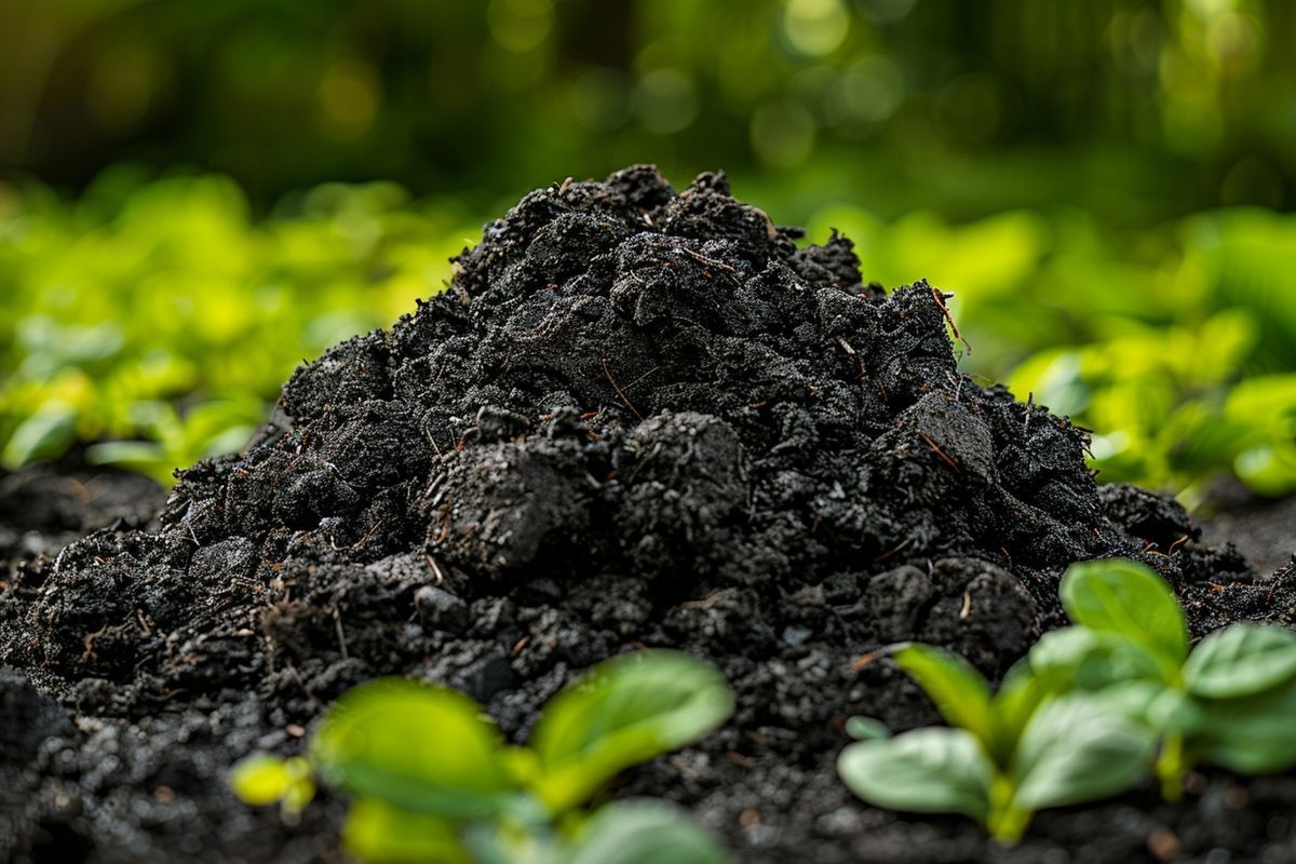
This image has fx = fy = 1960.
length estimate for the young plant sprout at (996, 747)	7 cm
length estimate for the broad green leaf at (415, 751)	4 cm
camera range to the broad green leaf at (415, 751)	42 cm
